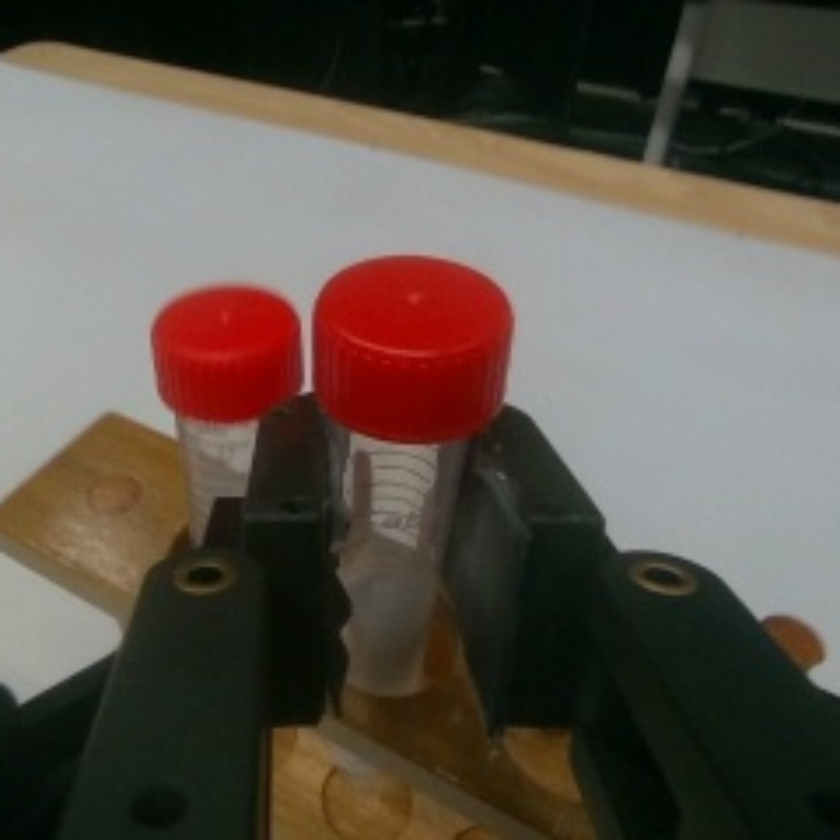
**How wide is the red cap near <411, 309> where the fingers would close on it?**
1.7 centimeters.

**Range to the red cap near <411, 309>?
[a] 4.2 centimeters
[b] 6.9 centimeters**
[b] 6.9 centimeters

